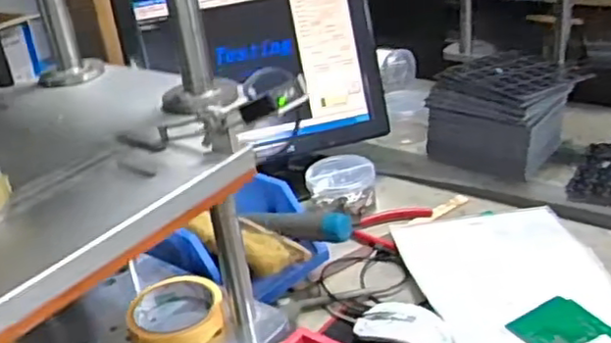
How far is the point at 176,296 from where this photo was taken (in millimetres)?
665

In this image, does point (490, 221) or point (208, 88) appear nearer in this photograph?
point (208, 88)

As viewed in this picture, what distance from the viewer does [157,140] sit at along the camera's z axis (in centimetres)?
46.3

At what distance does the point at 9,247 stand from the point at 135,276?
0.349 m

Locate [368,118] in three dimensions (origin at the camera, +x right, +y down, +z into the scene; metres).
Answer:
(0.092, -0.078, 0.960)

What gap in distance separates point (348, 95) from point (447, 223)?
24.1 cm

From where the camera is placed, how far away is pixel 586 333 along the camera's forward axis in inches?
25.95

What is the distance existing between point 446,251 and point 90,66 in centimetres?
46.0

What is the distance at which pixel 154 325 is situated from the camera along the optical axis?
652mm

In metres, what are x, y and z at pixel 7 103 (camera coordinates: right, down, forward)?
(-0.264, -0.060, 0.583)

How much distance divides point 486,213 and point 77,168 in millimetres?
557

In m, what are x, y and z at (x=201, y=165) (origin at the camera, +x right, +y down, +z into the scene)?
(-0.068, -0.004, 0.428)

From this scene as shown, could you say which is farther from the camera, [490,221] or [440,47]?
[440,47]

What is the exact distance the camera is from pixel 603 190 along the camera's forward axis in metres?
0.883

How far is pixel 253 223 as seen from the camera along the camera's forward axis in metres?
0.748

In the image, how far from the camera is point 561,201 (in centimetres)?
91.1

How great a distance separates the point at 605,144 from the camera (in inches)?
39.91

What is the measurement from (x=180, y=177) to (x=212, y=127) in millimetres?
38

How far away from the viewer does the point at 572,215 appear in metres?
0.916

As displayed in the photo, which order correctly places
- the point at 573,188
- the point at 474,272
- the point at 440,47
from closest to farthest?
the point at 474,272
the point at 573,188
the point at 440,47

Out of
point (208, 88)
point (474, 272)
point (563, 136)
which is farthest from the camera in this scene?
point (563, 136)

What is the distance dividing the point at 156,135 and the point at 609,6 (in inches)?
43.42

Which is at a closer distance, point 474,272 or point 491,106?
point 474,272
